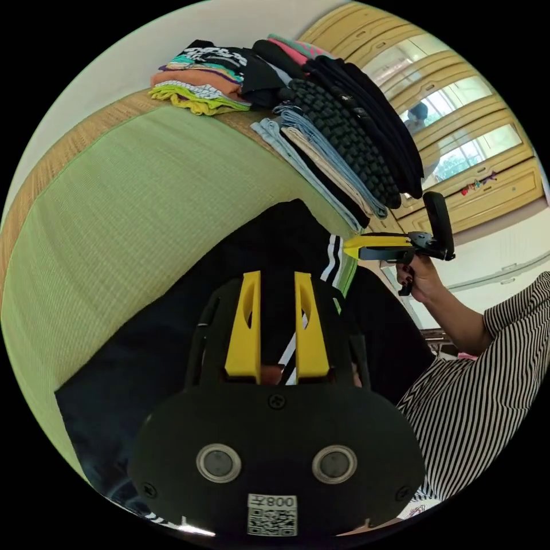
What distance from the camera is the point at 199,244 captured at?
230 mm

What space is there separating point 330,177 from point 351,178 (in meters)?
0.05

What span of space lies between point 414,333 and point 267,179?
1.598 feet

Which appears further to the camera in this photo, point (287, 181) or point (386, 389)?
point (287, 181)

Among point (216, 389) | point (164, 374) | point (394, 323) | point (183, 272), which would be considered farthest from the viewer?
point (394, 323)

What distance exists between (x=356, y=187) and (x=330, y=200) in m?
0.08

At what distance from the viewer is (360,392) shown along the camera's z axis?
4.8 centimetres

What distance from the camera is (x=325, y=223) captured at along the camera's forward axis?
1.202 ft

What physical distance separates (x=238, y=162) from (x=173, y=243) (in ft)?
0.77

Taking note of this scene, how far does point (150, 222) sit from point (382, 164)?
47.5cm

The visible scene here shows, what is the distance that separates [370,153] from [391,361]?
458 mm

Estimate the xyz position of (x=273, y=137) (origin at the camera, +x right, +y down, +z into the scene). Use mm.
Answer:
(-14, -391, 338)

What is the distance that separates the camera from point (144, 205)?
0.19 metres

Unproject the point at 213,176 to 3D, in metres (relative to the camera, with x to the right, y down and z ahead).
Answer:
(-0.127, -0.202, 0.262)

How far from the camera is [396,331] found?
287 mm

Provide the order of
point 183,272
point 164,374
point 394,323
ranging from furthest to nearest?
point 394,323, point 183,272, point 164,374

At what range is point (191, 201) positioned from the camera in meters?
0.23

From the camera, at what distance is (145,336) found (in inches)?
6.02

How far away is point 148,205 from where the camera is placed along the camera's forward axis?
0.646 ft

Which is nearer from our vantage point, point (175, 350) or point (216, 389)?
point (216, 389)

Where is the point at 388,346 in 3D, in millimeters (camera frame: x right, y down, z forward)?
(230, 138, 277)

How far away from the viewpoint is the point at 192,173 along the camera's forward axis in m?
0.24

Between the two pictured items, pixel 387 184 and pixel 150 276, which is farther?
pixel 387 184
